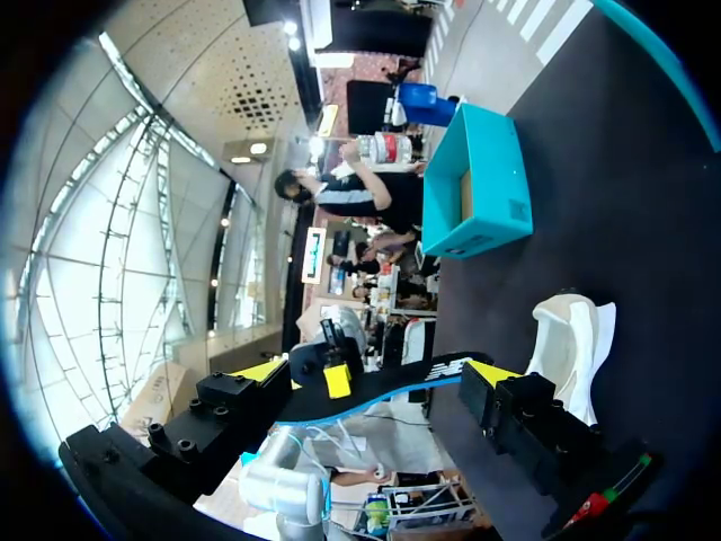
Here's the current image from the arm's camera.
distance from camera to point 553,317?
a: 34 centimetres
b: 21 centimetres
b
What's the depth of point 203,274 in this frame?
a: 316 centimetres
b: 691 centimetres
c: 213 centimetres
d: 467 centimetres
d
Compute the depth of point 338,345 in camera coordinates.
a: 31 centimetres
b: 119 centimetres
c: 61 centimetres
a
